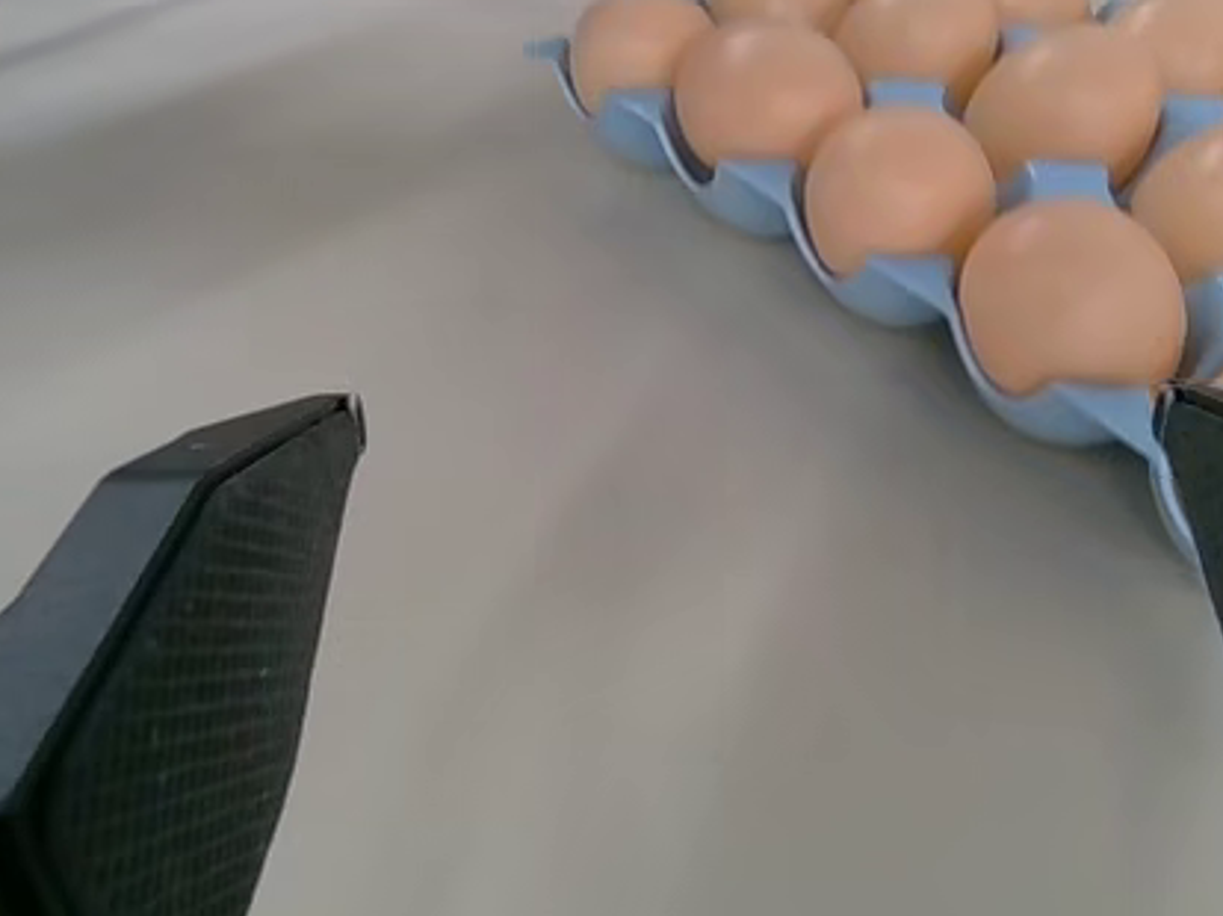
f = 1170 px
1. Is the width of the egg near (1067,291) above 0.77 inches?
Yes
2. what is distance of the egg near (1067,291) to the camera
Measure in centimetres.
22.8
